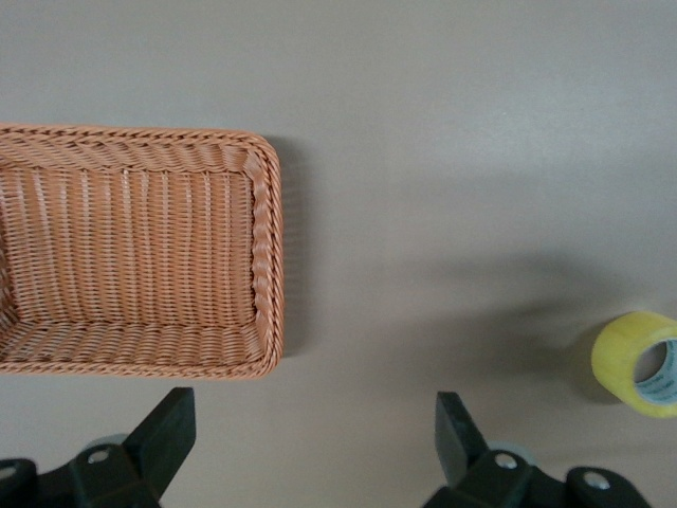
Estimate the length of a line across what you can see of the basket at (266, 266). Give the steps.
True span ≈ 24.5 cm
Edges: (138, 375), (144, 129)
Span in pixels = sqrt((144 - 138)^2 + (375 - 129)^2) = 246 px
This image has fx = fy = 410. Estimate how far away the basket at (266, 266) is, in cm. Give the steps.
Distance from the camera = focal length * true span / span in pixels = 410 * 24.5 / 246 = 40.8 cm
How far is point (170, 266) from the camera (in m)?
0.457
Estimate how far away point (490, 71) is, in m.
0.431
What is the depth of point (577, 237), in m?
0.467
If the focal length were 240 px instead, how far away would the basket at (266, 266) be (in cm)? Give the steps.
Distance from the camera = focal length * true span / span in pixels = 240 * 24.5 / 246 = 23.9 cm
